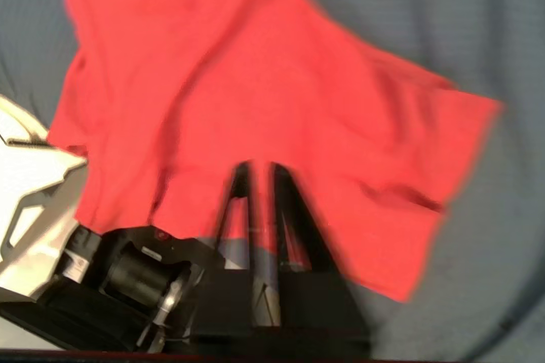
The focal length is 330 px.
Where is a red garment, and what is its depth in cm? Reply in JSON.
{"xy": [213, 83], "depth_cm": 21.5}
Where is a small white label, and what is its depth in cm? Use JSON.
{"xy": [146, 250], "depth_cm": 62.1}
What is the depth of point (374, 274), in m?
0.24
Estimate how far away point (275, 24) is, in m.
0.21
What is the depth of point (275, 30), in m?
0.21
